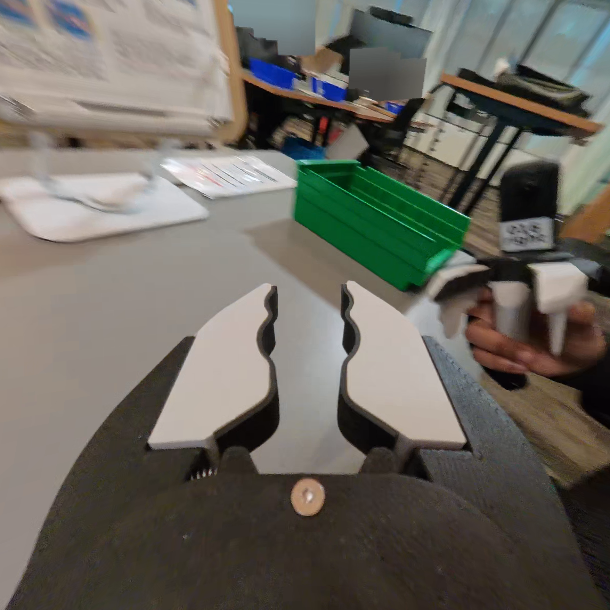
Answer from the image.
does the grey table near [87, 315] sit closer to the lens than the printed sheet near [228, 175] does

yes

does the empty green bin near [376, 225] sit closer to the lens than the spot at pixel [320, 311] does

no

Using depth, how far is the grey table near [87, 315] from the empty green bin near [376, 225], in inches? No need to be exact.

roughly 15 inches

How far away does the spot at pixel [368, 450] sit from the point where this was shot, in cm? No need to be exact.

I'd estimate 7 centimeters.

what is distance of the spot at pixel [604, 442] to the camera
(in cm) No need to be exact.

Depth: 129 centimeters.

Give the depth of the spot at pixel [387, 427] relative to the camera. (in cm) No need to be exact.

Estimated at 6 centimeters.

